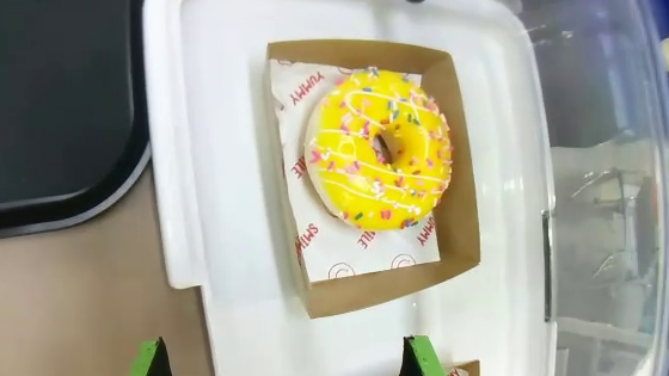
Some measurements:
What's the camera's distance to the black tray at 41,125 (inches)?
7.3 in

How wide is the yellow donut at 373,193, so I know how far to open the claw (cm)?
8.9 cm

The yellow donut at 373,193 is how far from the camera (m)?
0.227 m

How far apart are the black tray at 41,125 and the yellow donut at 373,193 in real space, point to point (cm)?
17.8 cm

